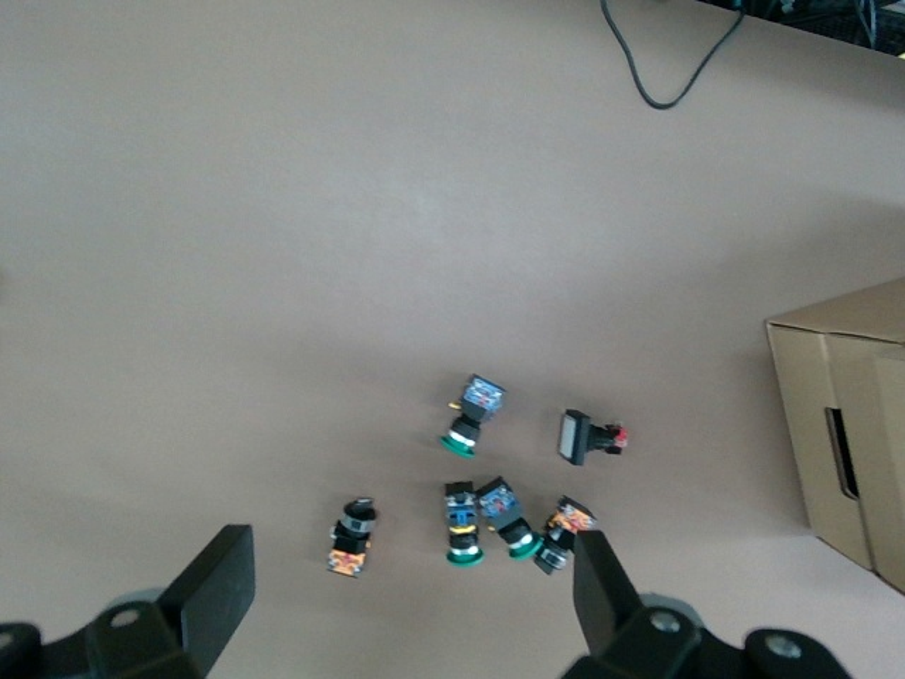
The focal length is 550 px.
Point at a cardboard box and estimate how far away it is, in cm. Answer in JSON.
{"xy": [837, 347], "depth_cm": 45.6}
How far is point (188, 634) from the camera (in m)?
0.114
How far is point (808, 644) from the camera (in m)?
0.095
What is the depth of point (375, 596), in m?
0.581
